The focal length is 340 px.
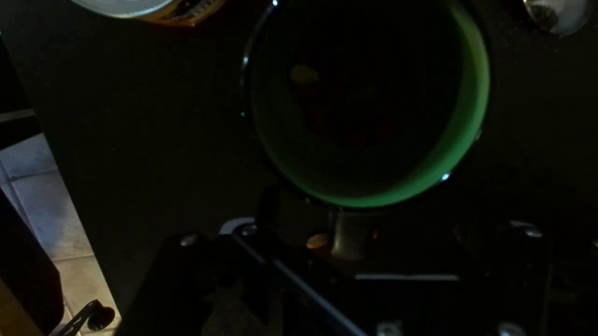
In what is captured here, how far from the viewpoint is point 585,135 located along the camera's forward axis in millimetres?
227

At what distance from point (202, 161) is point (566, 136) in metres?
0.25

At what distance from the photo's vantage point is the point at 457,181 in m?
0.24

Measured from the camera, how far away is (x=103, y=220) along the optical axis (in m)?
0.27

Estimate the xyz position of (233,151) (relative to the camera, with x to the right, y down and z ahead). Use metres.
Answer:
(-0.048, -0.012, 0.241)

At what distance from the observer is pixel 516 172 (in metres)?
0.24

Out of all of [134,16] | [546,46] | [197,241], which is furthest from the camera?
[546,46]

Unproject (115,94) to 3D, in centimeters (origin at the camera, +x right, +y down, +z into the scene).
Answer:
(-12.6, -5.0, 23.3)

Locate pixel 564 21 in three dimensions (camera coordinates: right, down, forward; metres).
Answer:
(0.157, -0.088, 0.205)

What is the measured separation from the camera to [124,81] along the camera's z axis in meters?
0.23

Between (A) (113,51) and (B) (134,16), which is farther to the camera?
(A) (113,51)

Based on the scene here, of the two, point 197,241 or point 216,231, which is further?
point 216,231

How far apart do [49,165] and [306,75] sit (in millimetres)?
1177

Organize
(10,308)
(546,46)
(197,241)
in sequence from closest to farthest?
(197,241) < (546,46) < (10,308)

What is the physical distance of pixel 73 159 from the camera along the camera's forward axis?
0.817 feet

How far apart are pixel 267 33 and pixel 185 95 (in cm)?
13.6

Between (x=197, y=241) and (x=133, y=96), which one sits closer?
(x=197, y=241)

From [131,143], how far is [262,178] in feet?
0.32

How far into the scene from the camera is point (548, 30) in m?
0.21

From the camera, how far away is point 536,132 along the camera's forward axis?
22.8 centimetres

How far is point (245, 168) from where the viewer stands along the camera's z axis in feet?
0.80

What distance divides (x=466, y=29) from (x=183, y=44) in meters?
0.17

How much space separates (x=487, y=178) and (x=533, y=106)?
5.5 centimetres
